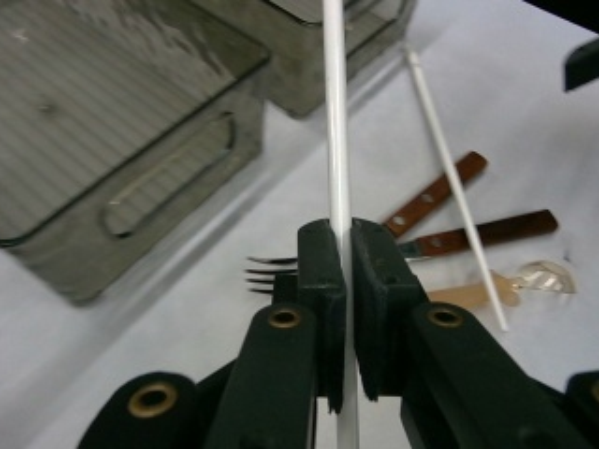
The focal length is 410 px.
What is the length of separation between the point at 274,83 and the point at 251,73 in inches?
3.23

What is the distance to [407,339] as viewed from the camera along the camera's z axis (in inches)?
2.71

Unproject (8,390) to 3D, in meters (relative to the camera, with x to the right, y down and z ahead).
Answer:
(-0.137, 0.078, 0.191)

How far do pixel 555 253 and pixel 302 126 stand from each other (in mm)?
188

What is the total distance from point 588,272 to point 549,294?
36mm

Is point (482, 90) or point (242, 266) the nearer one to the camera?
point (242, 266)

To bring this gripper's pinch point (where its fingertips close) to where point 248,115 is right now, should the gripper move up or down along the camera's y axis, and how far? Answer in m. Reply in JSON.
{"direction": "up", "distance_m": 0.068}

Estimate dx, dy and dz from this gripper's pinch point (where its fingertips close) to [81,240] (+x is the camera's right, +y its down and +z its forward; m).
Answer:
(-0.105, -0.001, 0.061)

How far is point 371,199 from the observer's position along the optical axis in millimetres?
265

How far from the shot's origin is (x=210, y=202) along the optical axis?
25.2cm

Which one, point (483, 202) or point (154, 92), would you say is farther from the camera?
point (154, 92)

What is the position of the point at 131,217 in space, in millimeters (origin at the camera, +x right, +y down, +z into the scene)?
(-80, -3, 196)

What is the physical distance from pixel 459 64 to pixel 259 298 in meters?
0.264

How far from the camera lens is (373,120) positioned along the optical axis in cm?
30.0

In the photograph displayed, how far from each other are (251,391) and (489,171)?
0.914ft

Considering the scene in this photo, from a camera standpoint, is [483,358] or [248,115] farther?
[248,115]

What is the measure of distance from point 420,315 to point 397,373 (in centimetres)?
1.4

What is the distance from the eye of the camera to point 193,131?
19.3 centimetres

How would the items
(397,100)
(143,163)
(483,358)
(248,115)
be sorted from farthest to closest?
(397,100) > (248,115) > (143,163) > (483,358)

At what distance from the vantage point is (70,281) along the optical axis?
0.187 m

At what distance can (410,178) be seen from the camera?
0.905 feet

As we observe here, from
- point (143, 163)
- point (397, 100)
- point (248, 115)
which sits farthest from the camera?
point (397, 100)

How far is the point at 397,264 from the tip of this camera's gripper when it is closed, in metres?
0.034

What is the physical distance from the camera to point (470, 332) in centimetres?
6.3

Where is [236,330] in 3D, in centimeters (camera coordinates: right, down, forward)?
(-3.3, 5.6, 21.5)

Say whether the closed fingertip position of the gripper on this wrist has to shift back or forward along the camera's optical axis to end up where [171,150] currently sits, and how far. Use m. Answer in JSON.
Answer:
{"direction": "forward", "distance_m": 0.074}

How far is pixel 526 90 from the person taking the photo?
333mm
